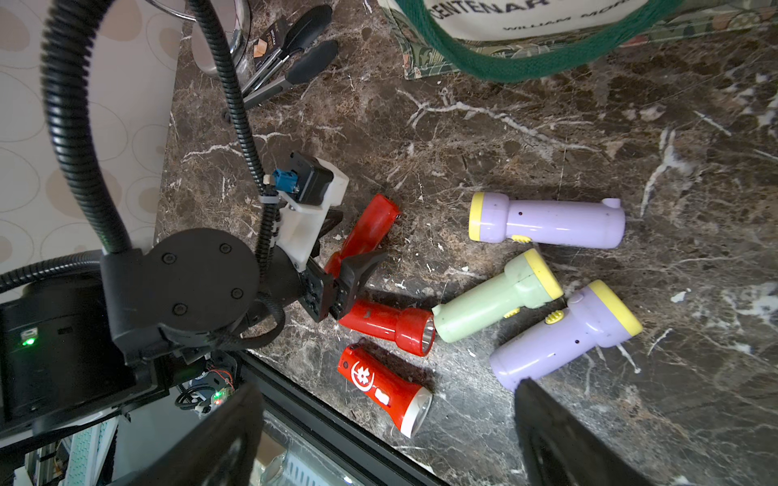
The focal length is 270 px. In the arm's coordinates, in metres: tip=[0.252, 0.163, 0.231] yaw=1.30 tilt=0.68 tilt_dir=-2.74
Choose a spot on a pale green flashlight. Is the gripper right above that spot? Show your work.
Pale green flashlight: at (492, 309)
Where the gripper would land: (476, 307)
Gap right in the picture: about 0.015 m
Gap up in the picture: about 0.000 m
Picture right, in the arm's axes = (cos(yaw), sin(yaw)) = (cos(1.30), sin(1.30)) = (0.267, 0.964)
Picture up, in the arm's axes = (-sin(yaw), cos(yaw)) = (-0.964, 0.267)
Move = gap right * picture right + gap up * picture up = 0.015 * (0.267, 0.964) + 0.000 * (-0.964, 0.267) = (0.004, 0.014) m
New position = tip + move = (0.252, 0.163) + (0.004, 0.014) = (0.256, 0.177) m
Length of the move = sqrt(0.004^2 + 0.014^2) = 0.015 m
Lined up (within 0.02 m)? 0.015 < 0.02, so yes
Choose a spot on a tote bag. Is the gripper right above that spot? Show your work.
Tote bag: at (471, 29)
Where the gripper would land: (476, 307)
Gap right in the picture: about 0.013 m
Gap up in the picture: about 0.189 m
Picture right, in the arm's axes = (cos(yaw), sin(yaw)) = (cos(1.30), sin(1.30)) = (0.267, 0.964)
Picture up, in the arm's axes = (-sin(yaw), cos(yaw)) = (-0.964, 0.267)
Move = gap right * picture right + gap up * picture up = 0.013 * (0.267, 0.964) + 0.189 * (-0.964, 0.267) = (-0.179, 0.063) m
New position = tip + move = (0.252, 0.163) + (-0.179, 0.063) = (0.073, 0.226) m
Length of the move = sqrt((-0.179)^2 + 0.063^2) = 0.190 m
Lined up (within 0.02 m)? 0.190 >= 0.02, so no
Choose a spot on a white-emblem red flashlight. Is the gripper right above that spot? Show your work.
White-emblem red flashlight: at (381, 389)
Where the gripper would land: (476, 307)
Gap right in the picture: about -0.105 m
Gap up in the picture: about -0.094 m
Picture right, in the arm's axes = (cos(yaw), sin(yaw)) = (cos(1.30), sin(1.30)) = (0.267, 0.964)
Picture up, in the arm's axes = (-sin(yaw), cos(yaw)) = (-0.964, 0.267)
Move = gap right * picture right + gap up * picture up = -0.105 * (0.267, 0.964) + (-0.094) * (-0.964, 0.267) = (0.063, -0.126) m
New position = tip + move = (0.252, 0.163) + (0.063, -0.126) = (0.315, 0.037) m
Length of the move = sqrt(0.063^2 + (-0.126)^2) = 0.141 m
Lined up (within 0.02 m)? 0.141 >= 0.02, so no
